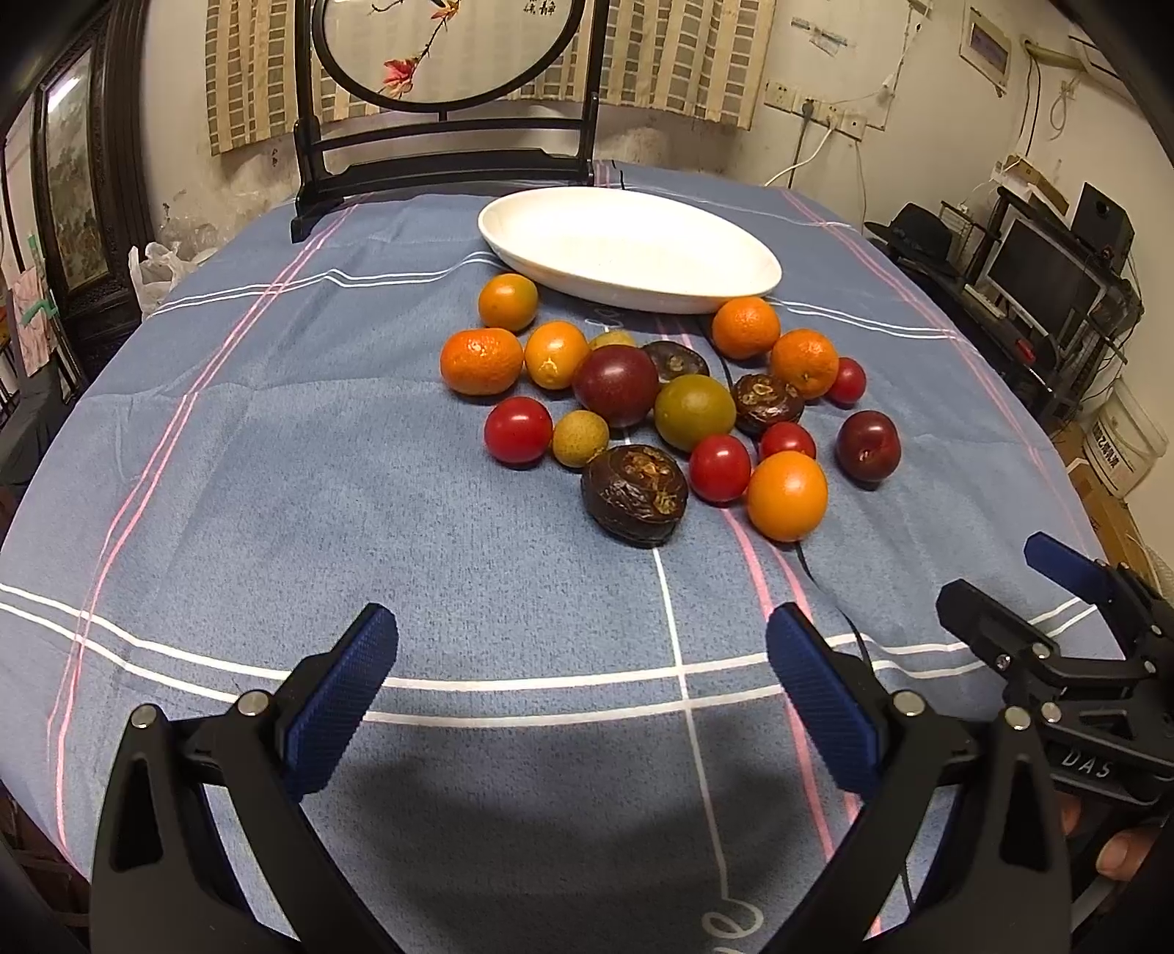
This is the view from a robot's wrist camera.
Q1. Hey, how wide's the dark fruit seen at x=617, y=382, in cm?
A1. roughly 3.9 cm

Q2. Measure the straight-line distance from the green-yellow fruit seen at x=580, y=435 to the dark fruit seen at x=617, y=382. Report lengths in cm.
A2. roughly 3.2 cm

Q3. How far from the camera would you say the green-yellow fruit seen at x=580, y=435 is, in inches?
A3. roughly 7.6 in

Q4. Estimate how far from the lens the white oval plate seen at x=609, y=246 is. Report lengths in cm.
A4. roughly 36.1 cm

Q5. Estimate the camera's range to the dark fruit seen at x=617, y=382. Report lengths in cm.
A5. roughly 20.2 cm

